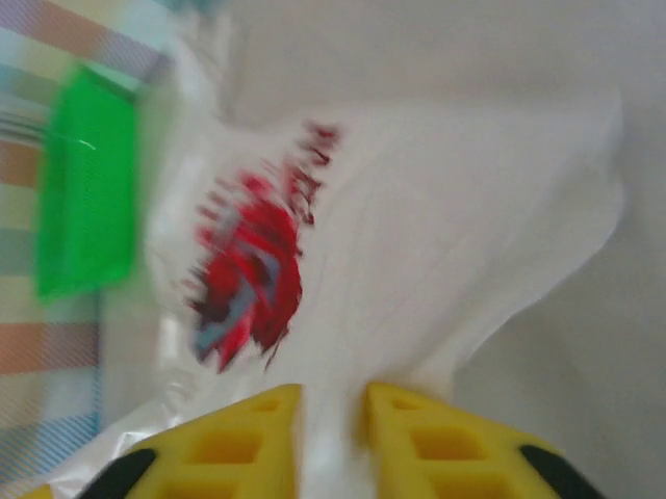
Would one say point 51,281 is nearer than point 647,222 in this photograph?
No

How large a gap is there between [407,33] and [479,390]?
0.243 meters

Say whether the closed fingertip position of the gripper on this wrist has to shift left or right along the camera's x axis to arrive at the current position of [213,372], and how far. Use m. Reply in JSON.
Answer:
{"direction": "left", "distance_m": 0.125}

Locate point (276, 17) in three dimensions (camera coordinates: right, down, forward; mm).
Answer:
(-53, -238, 413)

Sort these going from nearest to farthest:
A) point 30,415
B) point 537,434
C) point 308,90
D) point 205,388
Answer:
point 537,434 → point 308,90 → point 205,388 → point 30,415

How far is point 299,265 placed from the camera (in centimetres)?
34.9

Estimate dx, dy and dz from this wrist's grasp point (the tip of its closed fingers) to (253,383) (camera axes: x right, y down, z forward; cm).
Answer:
(-7.2, 8.9, 29.0)

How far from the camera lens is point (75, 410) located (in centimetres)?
75.4

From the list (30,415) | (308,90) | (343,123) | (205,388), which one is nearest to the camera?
(343,123)

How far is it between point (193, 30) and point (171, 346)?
1.408 feet

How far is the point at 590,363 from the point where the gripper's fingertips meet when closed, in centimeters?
15.9

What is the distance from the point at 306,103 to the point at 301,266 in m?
0.147

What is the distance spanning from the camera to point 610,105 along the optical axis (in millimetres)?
196

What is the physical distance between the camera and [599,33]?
0.202 meters

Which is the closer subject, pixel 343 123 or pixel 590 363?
pixel 590 363

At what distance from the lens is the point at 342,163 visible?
12.75 inches

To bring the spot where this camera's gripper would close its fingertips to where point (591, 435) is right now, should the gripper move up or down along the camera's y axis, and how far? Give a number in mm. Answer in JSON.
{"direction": "down", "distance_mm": 51}

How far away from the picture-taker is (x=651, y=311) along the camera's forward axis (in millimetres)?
178

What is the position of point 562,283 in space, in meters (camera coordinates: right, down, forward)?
(0.118, 0.016, 0.204)

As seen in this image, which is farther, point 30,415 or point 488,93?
point 30,415

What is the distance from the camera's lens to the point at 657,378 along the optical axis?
17.4 centimetres

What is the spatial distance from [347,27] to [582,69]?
19.6 cm

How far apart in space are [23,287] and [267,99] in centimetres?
63.9

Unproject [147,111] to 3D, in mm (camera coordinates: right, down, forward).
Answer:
(-296, -228, 664)

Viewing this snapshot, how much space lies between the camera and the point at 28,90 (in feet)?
2.340

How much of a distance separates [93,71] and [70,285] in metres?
0.359

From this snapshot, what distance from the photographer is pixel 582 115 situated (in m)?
0.205
